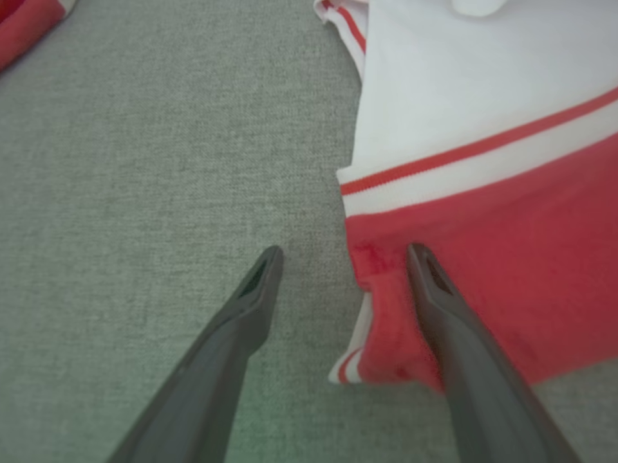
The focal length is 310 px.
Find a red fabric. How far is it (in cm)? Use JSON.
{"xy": [595, 249], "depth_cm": 9.2}
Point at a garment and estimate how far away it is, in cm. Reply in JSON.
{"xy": [555, 142], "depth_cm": 9.9}
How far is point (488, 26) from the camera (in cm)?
11.4
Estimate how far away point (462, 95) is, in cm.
10.7
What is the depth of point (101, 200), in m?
0.115
